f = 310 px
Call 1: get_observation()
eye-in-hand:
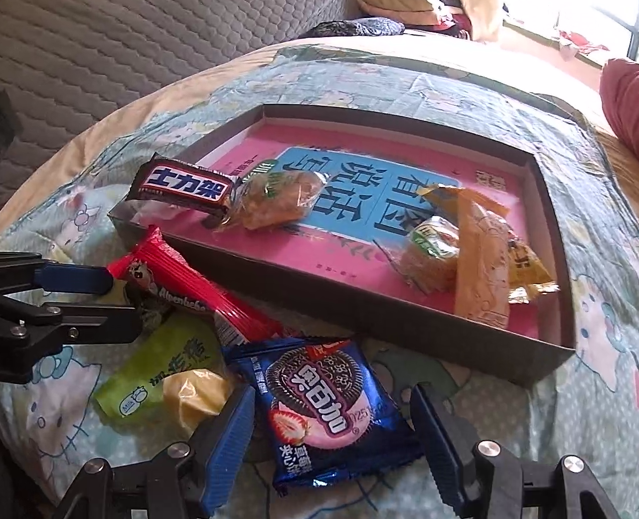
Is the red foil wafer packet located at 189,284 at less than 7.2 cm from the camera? no
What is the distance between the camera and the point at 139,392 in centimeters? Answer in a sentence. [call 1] That's 13.1 cm.
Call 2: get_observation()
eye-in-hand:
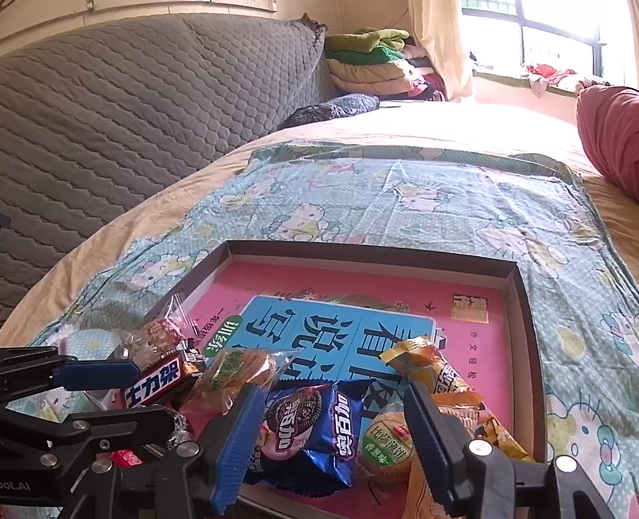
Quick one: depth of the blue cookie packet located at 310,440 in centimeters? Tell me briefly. Maybe 12.1 cm.
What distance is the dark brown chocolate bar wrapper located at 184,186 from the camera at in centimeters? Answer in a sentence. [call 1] Its depth is about 18.8 cm.
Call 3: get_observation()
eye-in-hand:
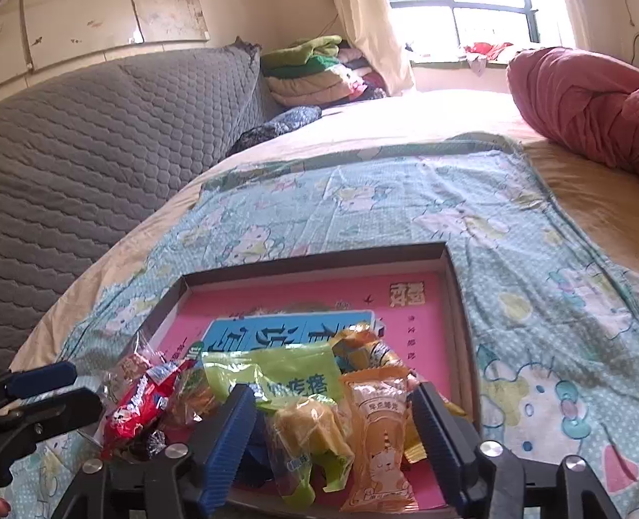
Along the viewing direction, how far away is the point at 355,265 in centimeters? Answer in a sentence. It's 29.5 cm away.
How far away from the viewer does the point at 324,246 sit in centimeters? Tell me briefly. Roughly 36.9 cm from the viewpoint.
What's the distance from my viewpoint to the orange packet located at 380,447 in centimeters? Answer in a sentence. The camera is 12.0 cm from the orange packet located at 380,447.
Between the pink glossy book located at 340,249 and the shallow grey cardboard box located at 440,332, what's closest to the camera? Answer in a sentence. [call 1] The shallow grey cardboard box sits closer.
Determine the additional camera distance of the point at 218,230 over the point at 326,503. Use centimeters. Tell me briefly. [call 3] Approximately 39.7 cm.
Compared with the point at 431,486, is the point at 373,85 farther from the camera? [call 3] yes
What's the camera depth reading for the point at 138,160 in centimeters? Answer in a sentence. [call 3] It's about 79.3 cm away.
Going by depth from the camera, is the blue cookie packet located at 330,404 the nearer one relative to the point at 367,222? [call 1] yes
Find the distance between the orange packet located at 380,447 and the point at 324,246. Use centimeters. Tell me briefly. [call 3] ~27.0 cm
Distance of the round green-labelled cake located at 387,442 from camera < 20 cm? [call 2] yes
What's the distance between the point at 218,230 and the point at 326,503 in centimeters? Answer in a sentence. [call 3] It comes to 46.6 cm.
